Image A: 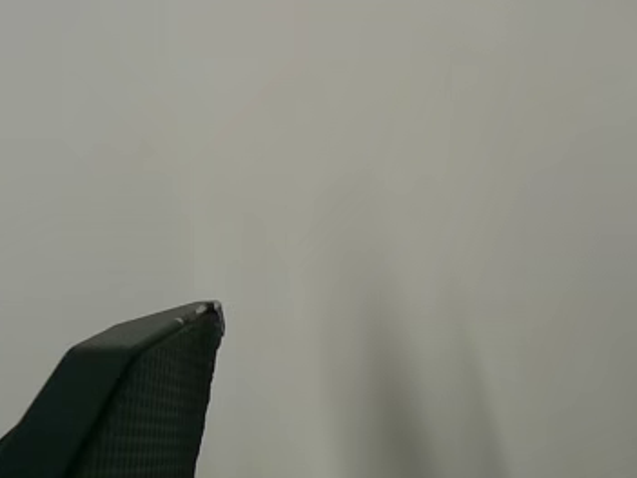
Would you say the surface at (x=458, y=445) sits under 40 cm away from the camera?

yes

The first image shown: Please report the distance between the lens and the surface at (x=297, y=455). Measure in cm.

15.9

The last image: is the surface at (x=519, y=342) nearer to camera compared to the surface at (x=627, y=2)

yes

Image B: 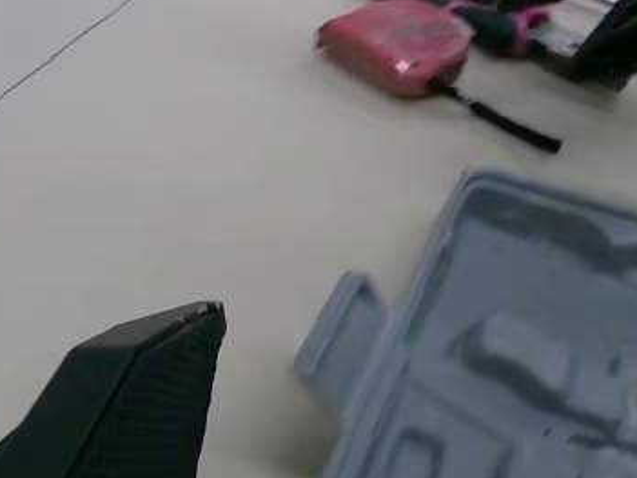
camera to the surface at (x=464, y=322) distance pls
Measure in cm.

22.1

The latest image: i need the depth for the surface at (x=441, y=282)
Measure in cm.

23.1

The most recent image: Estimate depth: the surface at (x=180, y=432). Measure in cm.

8.7

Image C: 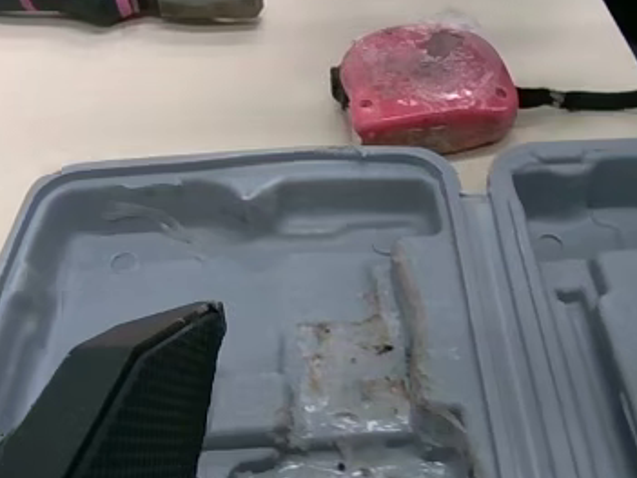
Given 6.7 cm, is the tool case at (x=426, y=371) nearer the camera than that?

no

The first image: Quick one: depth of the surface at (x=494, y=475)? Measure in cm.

14.9

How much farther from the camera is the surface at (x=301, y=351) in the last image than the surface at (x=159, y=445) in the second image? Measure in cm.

9.5

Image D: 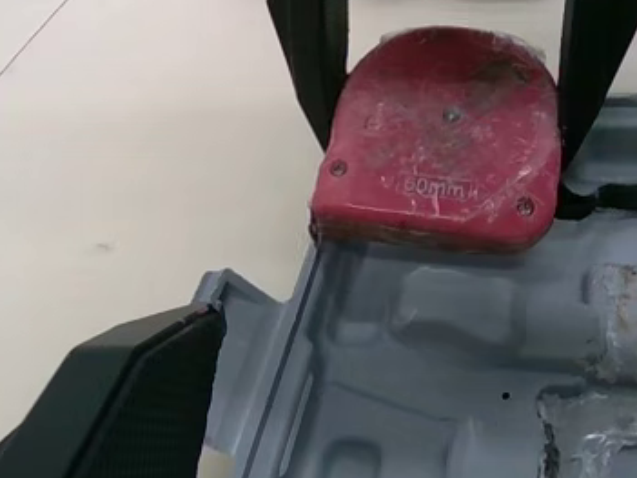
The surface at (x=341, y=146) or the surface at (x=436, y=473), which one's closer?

surface at (x=436, y=473)

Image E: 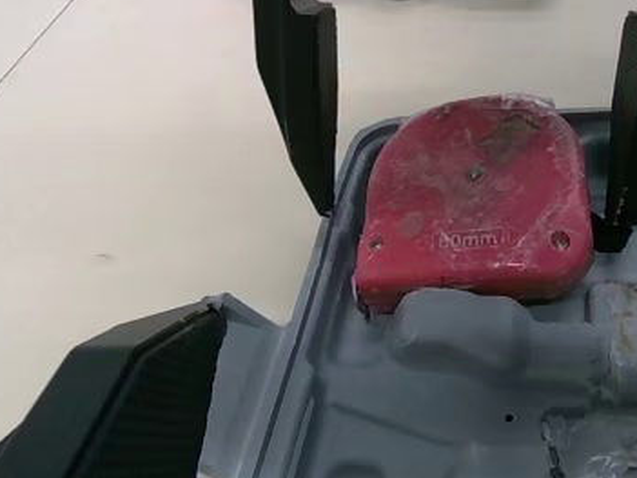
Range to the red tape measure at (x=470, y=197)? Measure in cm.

17.8

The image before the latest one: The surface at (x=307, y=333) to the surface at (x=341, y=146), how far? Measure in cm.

4.6

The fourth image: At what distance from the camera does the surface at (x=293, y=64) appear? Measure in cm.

18.3

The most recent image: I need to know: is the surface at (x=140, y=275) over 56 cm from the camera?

no

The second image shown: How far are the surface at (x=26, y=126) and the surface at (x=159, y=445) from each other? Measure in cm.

25.3

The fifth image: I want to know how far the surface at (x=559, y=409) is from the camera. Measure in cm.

15.1

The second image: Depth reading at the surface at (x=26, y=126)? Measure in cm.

30.3

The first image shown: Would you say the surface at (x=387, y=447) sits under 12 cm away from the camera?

no

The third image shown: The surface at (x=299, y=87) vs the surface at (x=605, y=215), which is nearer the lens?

surface at (x=605, y=215)

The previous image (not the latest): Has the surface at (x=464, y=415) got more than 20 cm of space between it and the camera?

no

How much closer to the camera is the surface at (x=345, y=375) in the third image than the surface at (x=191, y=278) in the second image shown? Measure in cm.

7.4

